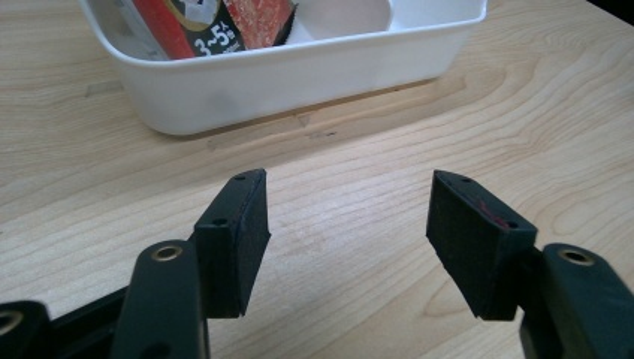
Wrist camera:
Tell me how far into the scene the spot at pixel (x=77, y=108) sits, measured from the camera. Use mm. 170 mm
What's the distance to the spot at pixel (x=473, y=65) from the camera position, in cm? 27.3 cm
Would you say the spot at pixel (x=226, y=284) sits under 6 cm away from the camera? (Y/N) N
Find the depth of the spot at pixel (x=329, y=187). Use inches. 6.7 in
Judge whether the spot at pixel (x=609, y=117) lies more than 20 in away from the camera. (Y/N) N
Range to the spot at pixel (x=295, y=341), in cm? 12.2 cm
